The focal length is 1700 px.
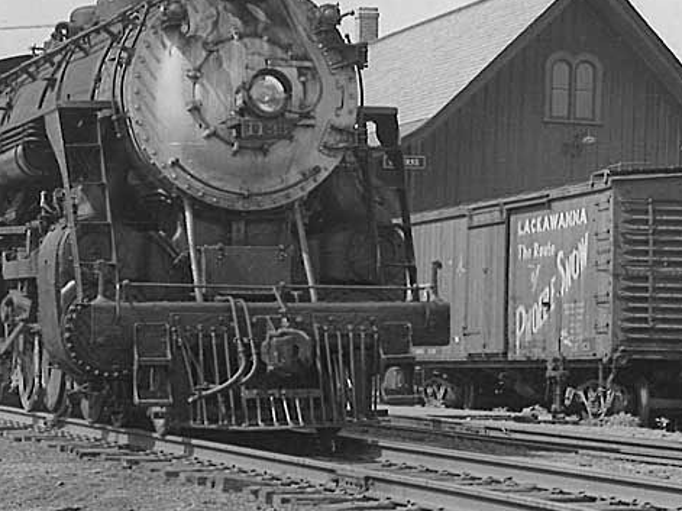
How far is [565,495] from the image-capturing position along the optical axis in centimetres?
1030

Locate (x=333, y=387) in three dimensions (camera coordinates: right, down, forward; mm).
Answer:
(-57, 1025, 13225)

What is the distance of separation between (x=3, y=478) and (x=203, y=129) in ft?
11.4

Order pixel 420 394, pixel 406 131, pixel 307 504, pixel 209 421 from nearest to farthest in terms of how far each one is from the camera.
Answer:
pixel 307 504
pixel 209 421
pixel 420 394
pixel 406 131

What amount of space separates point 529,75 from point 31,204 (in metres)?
20.7

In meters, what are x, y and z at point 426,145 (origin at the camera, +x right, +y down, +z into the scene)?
(1.70, -2.19, 33.82)

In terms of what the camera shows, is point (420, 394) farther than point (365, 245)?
Yes

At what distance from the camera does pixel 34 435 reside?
14.9 metres

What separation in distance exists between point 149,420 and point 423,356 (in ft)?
35.1

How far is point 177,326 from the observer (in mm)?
12893

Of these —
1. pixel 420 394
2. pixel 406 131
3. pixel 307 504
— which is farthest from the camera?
pixel 406 131

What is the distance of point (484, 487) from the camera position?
422 inches

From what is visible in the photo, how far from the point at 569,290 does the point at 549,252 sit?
0.99 meters

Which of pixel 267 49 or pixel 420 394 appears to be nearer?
pixel 267 49

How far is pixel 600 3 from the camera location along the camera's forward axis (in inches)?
1377

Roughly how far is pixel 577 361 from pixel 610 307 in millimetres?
1306

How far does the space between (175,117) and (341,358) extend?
2.39 metres

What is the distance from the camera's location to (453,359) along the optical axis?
80.4ft

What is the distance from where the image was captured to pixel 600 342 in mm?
20148

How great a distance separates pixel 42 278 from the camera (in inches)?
542

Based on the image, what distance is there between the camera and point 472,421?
21233 mm

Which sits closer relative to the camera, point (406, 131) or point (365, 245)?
point (365, 245)

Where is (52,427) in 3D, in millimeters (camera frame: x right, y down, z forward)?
(-2617, 1565, 15362)
